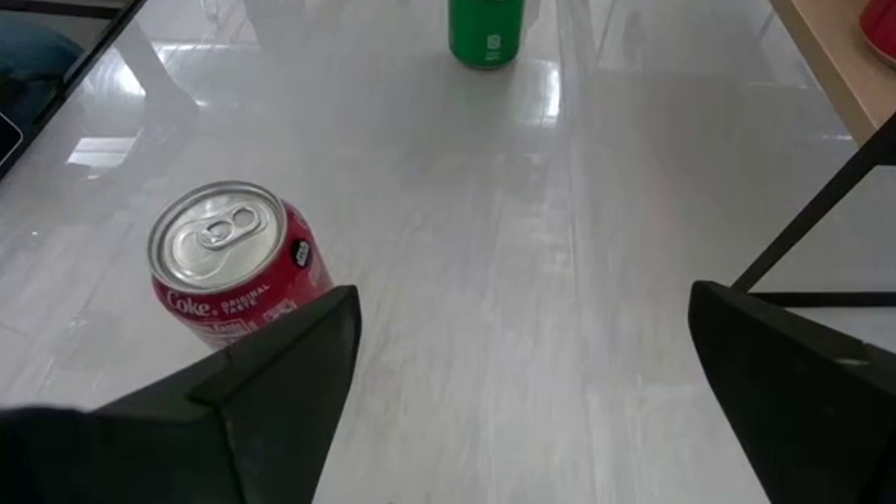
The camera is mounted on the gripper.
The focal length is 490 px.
With a horizontal ruler's zero at the left edge of the photo, which has the smaller reading, the green can at pixel column 473, row 34 or the red Coca-Cola can at pixel column 233, row 252?
Answer:
the red Coca-Cola can
Picture this frame reflected across its vertical center line. On which side of the red Coca-Cola can at pixel column 233, row 252, left or right, does the green can at pixel column 473, row 34 land?
Answer:
left
